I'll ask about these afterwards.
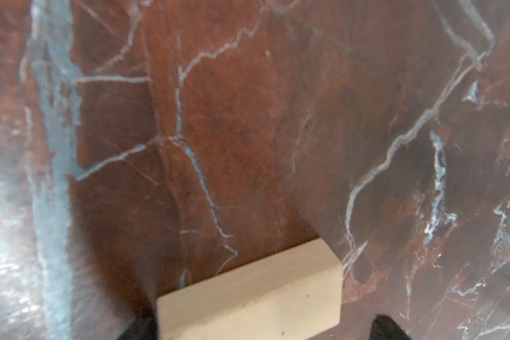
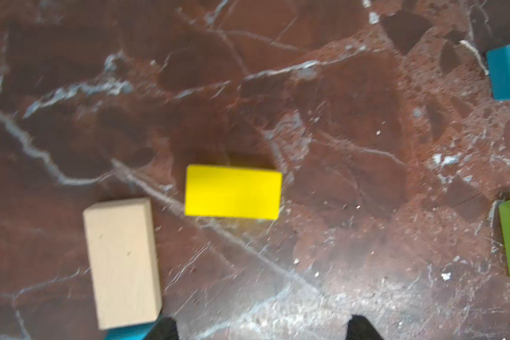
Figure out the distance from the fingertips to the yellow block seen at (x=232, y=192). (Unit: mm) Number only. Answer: 73
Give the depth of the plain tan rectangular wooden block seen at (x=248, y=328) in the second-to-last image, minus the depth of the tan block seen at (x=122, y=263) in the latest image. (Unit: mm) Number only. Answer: -60
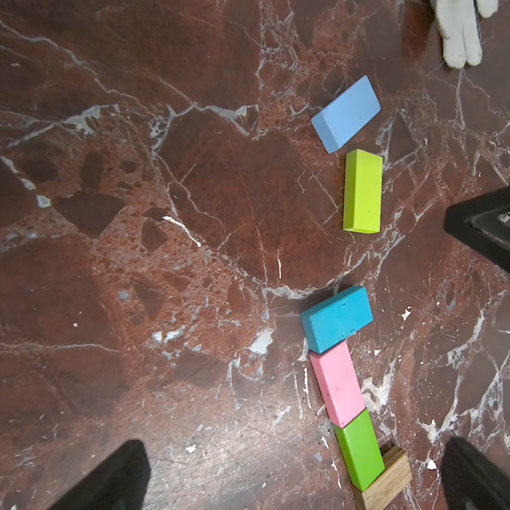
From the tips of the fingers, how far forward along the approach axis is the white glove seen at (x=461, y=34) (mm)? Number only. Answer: 348
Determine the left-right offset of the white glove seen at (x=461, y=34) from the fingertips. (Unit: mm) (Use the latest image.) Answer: 179 to the right
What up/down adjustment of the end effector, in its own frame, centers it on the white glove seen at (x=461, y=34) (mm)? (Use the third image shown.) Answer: 155 up
